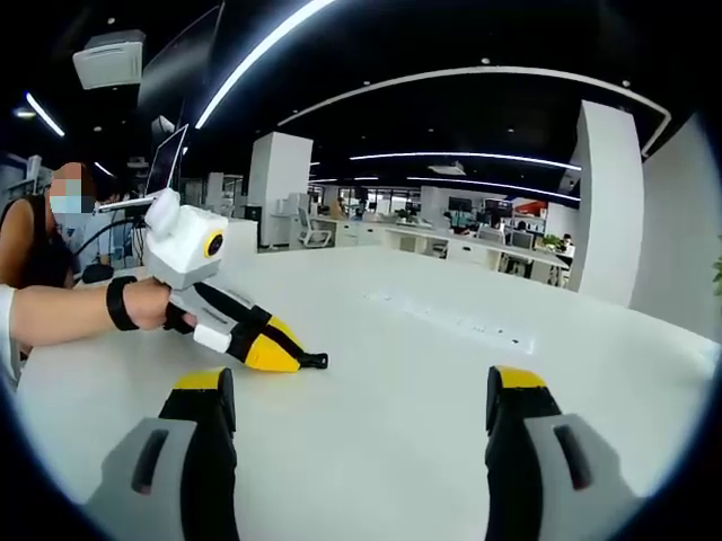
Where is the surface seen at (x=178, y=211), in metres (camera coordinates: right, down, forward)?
(-0.146, -0.046, 0.145)

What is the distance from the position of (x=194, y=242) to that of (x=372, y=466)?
0.652 ft

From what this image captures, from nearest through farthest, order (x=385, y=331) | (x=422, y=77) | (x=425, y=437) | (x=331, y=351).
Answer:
(x=425, y=437), (x=331, y=351), (x=385, y=331), (x=422, y=77)

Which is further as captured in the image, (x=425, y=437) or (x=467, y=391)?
(x=467, y=391)

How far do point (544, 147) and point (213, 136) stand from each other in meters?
6.21

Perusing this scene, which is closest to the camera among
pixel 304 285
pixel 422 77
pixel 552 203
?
pixel 304 285

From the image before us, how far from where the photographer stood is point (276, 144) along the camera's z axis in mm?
4045

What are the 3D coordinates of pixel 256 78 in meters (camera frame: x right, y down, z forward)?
(-1.344, -2.466, 2.093)

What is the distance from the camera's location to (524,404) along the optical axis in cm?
6.1

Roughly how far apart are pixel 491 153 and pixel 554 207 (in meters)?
1.93

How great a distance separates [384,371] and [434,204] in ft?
14.56

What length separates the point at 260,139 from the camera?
167.82 inches

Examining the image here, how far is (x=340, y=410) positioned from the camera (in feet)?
0.51

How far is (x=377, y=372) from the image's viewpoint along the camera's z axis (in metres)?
0.21

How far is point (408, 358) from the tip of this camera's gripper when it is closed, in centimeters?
11.8

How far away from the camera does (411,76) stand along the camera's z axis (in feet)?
6.44

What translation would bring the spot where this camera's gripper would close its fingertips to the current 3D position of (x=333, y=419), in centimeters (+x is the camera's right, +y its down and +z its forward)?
(-3.1, 5.3, 1.6)

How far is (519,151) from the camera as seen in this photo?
2.98 meters

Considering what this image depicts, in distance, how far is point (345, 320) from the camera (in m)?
0.31

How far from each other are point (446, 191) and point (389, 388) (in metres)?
4.67

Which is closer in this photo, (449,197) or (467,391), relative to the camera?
(467,391)

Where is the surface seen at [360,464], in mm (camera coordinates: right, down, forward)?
(0, 118, 107)

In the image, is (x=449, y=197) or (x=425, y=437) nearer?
(x=425, y=437)

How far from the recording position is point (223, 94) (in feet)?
6.98

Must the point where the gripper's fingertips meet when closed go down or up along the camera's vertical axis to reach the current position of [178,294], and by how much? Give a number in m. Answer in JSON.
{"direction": "up", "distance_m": 0.035}

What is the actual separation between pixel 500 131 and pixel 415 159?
5.998 ft

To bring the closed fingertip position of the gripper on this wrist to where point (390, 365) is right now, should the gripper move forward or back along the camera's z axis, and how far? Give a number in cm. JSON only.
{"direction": "forward", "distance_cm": 9.1}
